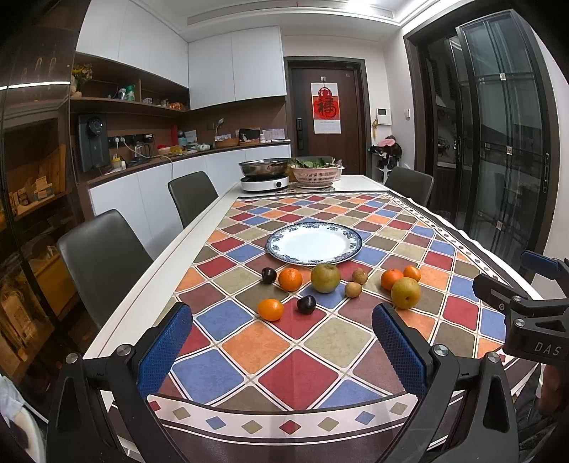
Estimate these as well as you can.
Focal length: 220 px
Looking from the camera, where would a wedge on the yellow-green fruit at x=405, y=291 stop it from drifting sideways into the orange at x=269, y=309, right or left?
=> Left
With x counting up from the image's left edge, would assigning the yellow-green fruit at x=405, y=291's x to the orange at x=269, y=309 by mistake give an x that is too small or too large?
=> Too large
